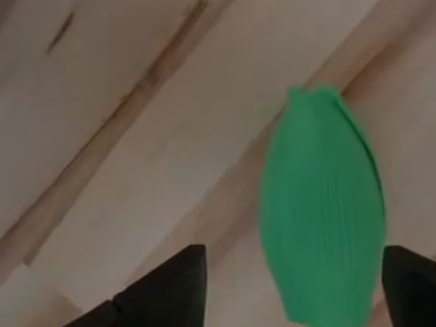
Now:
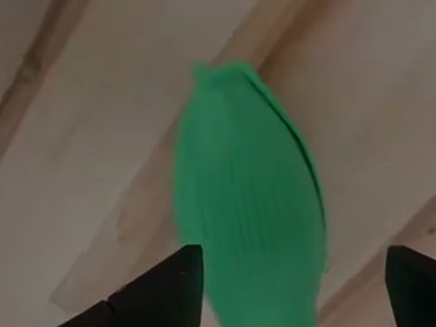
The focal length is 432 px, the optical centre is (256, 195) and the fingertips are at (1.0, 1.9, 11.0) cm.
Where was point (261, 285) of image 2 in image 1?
[328, 274]
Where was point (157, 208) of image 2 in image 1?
[236, 205]
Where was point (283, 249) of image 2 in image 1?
[351, 245]
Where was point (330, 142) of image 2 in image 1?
[394, 162]
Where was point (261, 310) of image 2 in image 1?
[326, 296]
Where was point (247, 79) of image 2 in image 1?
[334, 101]
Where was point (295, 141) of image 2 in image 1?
[368, 156]
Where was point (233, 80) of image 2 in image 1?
[321, 101]
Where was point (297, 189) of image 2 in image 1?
[367, 195]
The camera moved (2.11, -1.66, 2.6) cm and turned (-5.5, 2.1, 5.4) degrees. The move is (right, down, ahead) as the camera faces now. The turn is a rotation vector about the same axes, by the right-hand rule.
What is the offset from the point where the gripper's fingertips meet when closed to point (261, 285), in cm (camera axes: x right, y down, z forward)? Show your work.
In image 1: (328, 274)
Lens distortion: small
Without the rotation = (328, 274) rotated by (5.5, -2.1, -5.4) degrees = (316, 225)
Parallax in y = 225 - 285 = -60 px
Pixels from centre = 225 - 195 = 30 px
Depth = (focal length * move down - pixels from centre * move ahead) / parallax = (432 * (-1.66) - 30 * 2.6) / (-60) = (-717.12 - 78) / (-60) = -795.12 / (-60) = 13.3 cm
Right of the camera = (x - centre x) * depth / focal length = (261 - 256) * 13.3 / 432 = 0.2 cm
Down from the camera = (y - centre y) * depth / focal length = (285 - 195) * 13.3 / 432 = 2.8 cm
From the fingertips = (right, down, depth) - fingertips = (0.2, 2.8, 13.3) - (1.0, 1.9, 11.0) = (-0.8, 0.9, 2.3) cm
Is that point where the fingertips would close? no
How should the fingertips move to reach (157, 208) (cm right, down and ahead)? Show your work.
In image 1: (236, 205)
Lens distortion: small
Without the rotation = (236, 205) rotated by (5.5, -2.1, -5.4) degrees = (219, 166)
Parallax in x = 219 - 157 = 62 px
Pixels from centre = 219 - 256 = -37 px
Depth = (focal length * move right - pixels from centre * move ahead) / parallax = (432 * 2.11 - (-37) * 2.6) / 62 = (911.52 - (-96.2)) / 62 = 1007.72 / 62 = 16.3 cm
Right of the camera = (x - centre x) * depth / focal length = (157 - 256) * 16.3 / 432 = -3.7 cm
Down from the camera = (y - centre y) * depth / focal length = (208 - 195) * 16.3 / 432 = 0.5 cm
From the fingertips = (right, down, depth) - fingertips = (-3.7, 0.5, 16.3) - (1.0, 1.9, 11.0) = (-4.7, -1.4, 5.3) cm
Is that point where the fingertips would close? no
